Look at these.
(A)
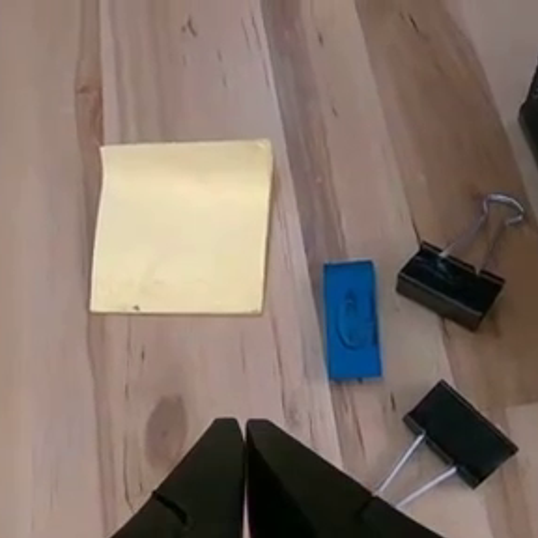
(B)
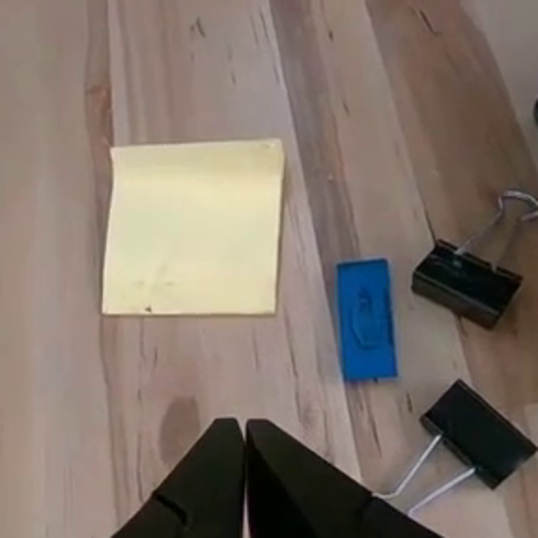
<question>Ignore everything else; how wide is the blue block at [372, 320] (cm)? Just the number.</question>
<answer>2.0</answer>
